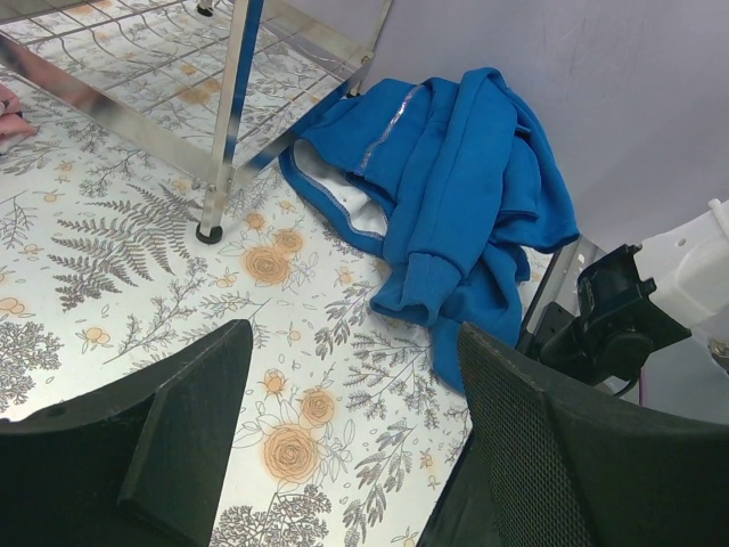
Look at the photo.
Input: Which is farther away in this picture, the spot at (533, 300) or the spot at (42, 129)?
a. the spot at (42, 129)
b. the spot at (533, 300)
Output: b
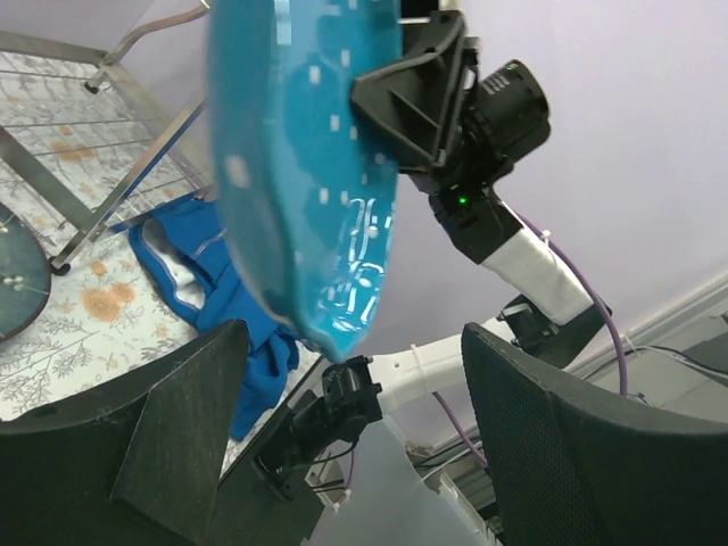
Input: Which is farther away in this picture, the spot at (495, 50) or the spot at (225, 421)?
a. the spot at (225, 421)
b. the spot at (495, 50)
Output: b
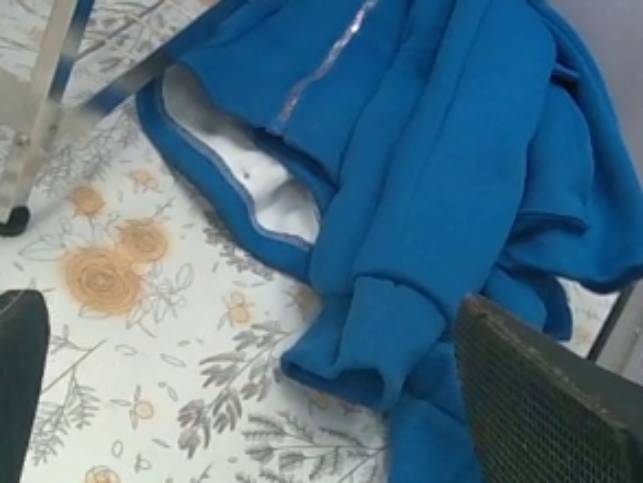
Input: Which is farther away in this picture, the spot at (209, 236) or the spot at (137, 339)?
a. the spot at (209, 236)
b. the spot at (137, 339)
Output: a
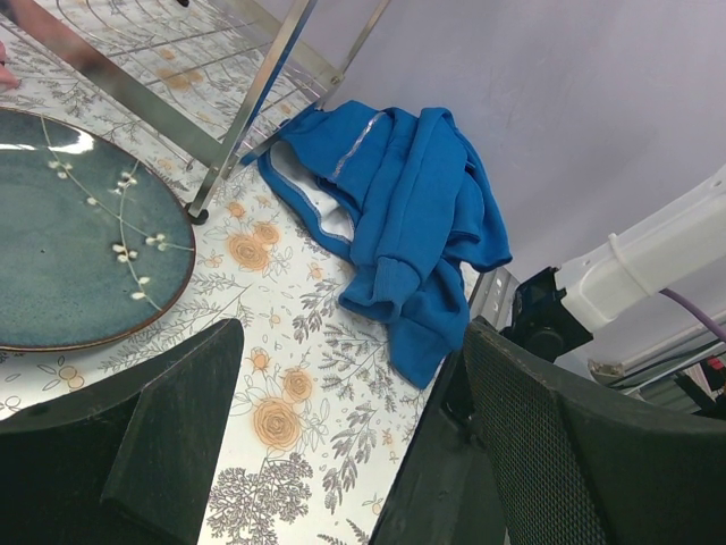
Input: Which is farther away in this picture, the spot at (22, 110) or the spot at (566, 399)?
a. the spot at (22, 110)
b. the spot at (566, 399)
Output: a
